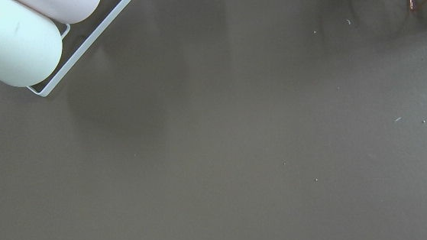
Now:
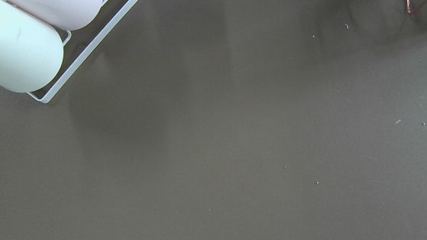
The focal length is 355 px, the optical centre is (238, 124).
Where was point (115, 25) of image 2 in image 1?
[115, 18]
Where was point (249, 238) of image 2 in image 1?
[247, 233]
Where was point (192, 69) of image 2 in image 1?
[192, 64]
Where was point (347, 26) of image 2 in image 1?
[349, 21]
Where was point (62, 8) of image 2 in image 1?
[61, 1]
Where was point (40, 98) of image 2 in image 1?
[38, 92]
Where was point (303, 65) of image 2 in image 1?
[304, 61]
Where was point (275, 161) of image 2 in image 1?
[274, 157]
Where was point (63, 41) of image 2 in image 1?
[62, 34]
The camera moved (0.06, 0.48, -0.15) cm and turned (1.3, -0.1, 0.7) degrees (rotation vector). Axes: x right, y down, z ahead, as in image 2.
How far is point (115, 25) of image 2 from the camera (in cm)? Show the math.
Same point in image 1: (115, 18)
Lens distortion: small
Without the rotation = (115, 18) rotated by (-1.3, 0.1, -0.7) degrees = (115, 28)
Disparity in y = 28 - 25 = 3 px, too small to triangulate
Depth by eye: about 44.2 cm
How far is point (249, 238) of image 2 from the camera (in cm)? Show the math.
Same point in image 1: (247, 233)
Lens distortion: small
Without the rotation = (247, 233) rotated by (-1.3, 0.1, -0.7) degrees = (249, 242)
Disparity in y = 242 - 238 = 4 px, too small to triangulate
Depth by eye: about 40.8 cm
